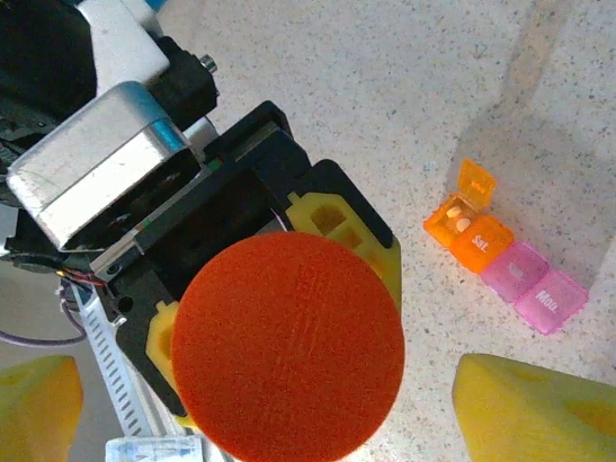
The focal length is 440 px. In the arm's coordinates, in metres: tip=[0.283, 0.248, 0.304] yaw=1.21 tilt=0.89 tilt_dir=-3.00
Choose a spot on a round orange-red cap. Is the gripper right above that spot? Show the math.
Round orange-red cap: at (288, 352)
Going straight down, the gripper lands at: (266, 376)
Offset right in the image: about 0.007 m
Offset up in the image: about 0.005 m
Image right, in the arm's axes = (cos(yaw), sin(yaw)) = (cos(1.21), sin(1.21)) = (0.353, 0.936)
Image up, in the arm's axes = (-sin(yaw), cos(yaw)) = (-0.936, 0.353)
Move = offset right * image right + offset up * image up = 0.007 * (0.353, 0.936) + 0.005 * (-0.936, 0.353) = (-0.002, 0.008) m
Target = tip + move = (0.283, 0.248) + (-0.002, 0.008) = (0.281, 0.256) m
Distance to move = sqrt((-0.002)^2 + 0.008^2) = 0.008 m
Lined up (within 0.02 m)? 0.008 < 0.02, so yes
